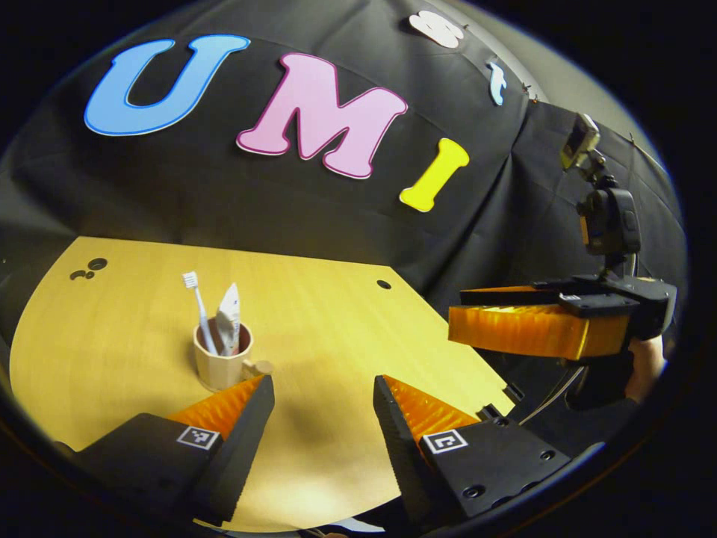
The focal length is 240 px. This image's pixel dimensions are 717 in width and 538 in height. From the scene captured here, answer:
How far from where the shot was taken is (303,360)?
1.279 feet

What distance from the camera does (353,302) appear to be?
0.644 metres

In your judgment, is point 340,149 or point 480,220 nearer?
point 340,149

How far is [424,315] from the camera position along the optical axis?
75.0cm

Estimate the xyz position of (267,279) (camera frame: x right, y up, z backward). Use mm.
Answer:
(-229, -28, -570)

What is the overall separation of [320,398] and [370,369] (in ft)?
0.450

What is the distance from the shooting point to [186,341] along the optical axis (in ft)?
0.986

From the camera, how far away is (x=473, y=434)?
0.217ft

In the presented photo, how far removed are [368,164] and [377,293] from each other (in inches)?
17.26

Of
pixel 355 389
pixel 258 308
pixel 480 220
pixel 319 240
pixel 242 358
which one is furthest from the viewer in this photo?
pixel 480 220

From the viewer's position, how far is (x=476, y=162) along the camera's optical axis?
2.314 feet

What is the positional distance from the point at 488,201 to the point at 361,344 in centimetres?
79.8

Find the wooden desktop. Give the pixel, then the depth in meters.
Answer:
[329, 328], 0.502 meters

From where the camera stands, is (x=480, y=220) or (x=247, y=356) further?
(x=480, y=220)

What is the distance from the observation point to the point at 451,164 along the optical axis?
67.5cm

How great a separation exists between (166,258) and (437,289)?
1.023 m

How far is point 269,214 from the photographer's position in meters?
0.571

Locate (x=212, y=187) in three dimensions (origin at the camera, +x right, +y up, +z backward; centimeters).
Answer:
(-32.6, 21.8, -44.3)
